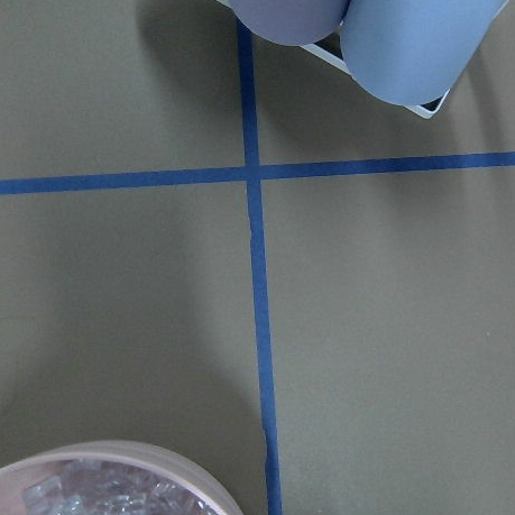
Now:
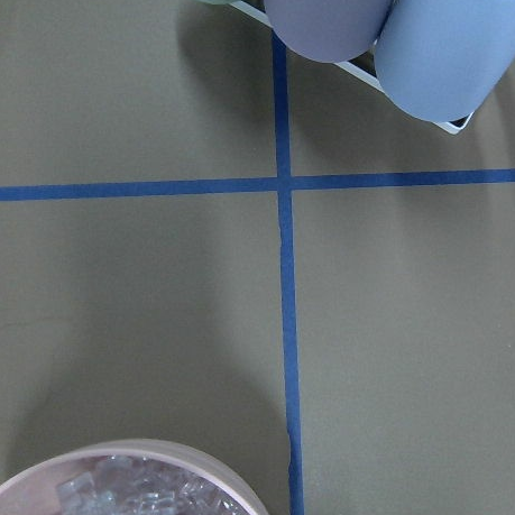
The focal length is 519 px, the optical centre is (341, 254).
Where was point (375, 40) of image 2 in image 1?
[341, 21]
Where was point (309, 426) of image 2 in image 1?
[285, 422]
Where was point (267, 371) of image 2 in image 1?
[240, 367]
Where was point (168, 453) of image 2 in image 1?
[134, 456]
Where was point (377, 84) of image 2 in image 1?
[344, 67]
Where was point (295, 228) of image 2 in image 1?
[266, 219]
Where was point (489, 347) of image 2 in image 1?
[467, 336]
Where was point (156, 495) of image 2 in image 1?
[127, 497]
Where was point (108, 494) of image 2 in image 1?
[76, 498]
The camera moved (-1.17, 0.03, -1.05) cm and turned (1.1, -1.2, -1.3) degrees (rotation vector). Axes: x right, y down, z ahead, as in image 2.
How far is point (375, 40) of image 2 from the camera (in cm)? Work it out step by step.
Match in image 1: (341, 21)
Lens distortion: small
Corrected for the turn = (341, 21) rotated by (-1.1, 1.2, 1.3) degrees = (357, 33)
Shift in x = 357 - 375 = -18 px
Pixels from centre = 357 - 341 = 16 px
Depth = (focal length · move right - pixels from centre · move ahead) / shift = (519 · (-1.17) - 16 · (-1.05)) / (-18) = (-607.23 - (-16.8)) / (-18) = -590.43 / (-18) = 32.8 cm
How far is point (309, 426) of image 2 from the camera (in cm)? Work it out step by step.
Match in image 1: (285, 422)
Lens distortion: small
Corrected for the turn = (285, 422) rotated by (-1.1, 1.2, 1.3) degrees = (292, 432)
Shift in x = 292 - 309 = -17 px
Pixels from centre = 292 - 341 = -49 px
Depth = (focal length · move right - pixels from centre · move ahead) / shift = (519 · (-1.17) - (-49) · (-1.05)) / (-17) = (-607.23 - 51.45) / (-17) = -658.68 / (-17) = 38.7 cm
